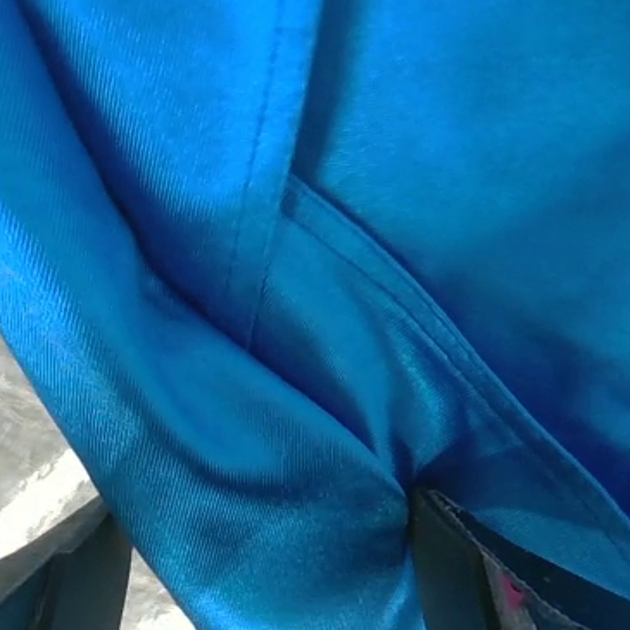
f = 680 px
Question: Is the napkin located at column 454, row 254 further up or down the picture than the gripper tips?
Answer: Up.

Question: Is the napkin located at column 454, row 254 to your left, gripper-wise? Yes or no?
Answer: No.

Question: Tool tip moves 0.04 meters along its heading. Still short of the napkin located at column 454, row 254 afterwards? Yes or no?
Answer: No.

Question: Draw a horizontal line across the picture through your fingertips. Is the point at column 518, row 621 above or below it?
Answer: Below.

